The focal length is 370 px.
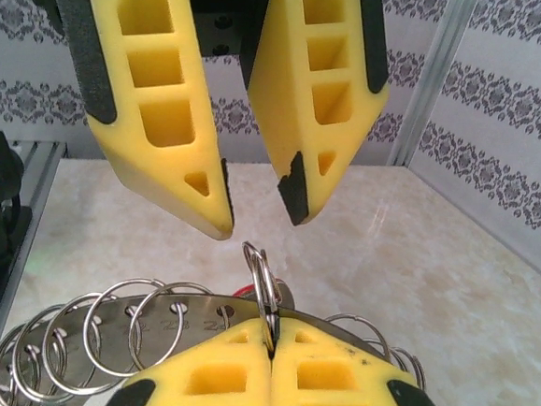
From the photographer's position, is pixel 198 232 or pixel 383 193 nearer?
pixel 198 232

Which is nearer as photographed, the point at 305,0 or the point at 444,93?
the point at 305,0

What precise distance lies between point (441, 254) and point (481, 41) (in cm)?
44.0

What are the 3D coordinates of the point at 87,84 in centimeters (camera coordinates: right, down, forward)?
(-3.8, -2.4, 7.5)

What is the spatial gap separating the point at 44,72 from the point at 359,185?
58.1 centimetres

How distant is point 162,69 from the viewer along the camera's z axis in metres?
0.084

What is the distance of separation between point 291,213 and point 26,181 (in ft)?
1.835

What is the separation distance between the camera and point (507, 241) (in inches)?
25.81

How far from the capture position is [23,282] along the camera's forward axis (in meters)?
0.380

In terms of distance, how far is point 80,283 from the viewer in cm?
39.2

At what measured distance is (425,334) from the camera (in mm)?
418

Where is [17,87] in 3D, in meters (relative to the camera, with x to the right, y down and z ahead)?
(-0.407, -0.186, 0.584)

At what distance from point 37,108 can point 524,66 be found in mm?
833

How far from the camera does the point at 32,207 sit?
48.5 centimetres

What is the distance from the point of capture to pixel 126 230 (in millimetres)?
479

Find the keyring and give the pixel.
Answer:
(260, 274)

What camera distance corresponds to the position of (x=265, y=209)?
1.920ft

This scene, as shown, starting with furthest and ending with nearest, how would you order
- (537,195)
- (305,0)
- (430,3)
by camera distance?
(430,3), (537,195), (305,0)
